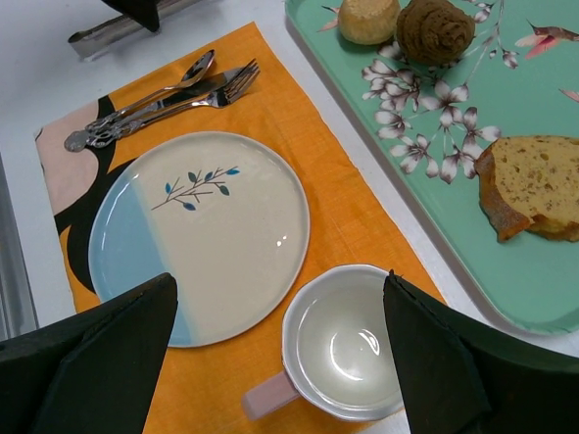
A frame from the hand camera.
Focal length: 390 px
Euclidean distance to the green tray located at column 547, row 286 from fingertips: 26.0 centimeters
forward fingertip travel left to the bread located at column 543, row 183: 15.1 centimeters
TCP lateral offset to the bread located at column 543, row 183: right 20.6 centimeters
